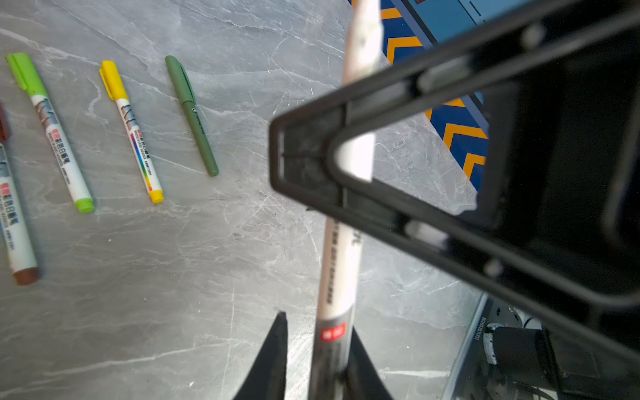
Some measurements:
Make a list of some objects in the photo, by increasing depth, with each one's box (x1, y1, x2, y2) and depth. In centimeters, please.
yellow marker: [100, 60, 164, 204], 21.1 cm
dark green pen: [165, 55, 219, 176], 24.6 cm

